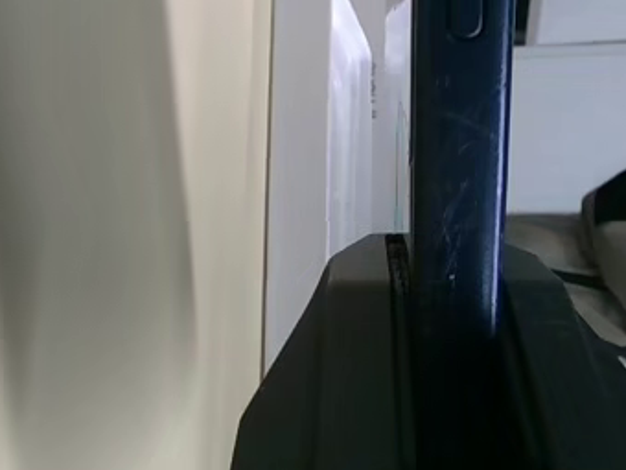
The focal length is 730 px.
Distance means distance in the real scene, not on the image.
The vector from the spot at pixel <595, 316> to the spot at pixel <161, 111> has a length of 0.850 m.
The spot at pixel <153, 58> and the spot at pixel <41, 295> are 0.061 m apart.
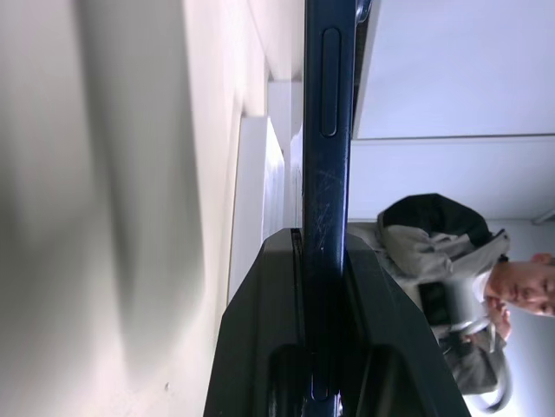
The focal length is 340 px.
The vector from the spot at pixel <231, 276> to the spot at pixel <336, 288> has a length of 0.166 m.
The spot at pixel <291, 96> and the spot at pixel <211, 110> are 0.226 m apart.
